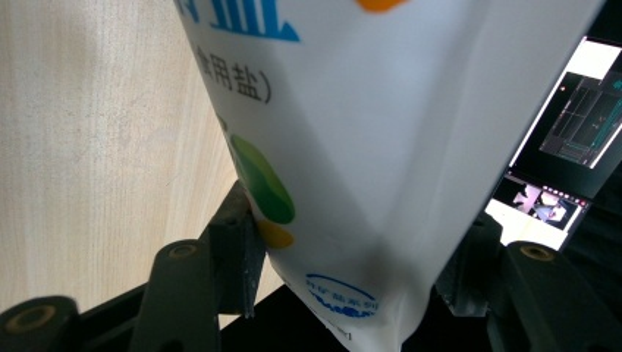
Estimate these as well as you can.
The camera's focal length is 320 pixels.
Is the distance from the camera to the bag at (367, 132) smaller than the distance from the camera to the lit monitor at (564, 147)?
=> yes
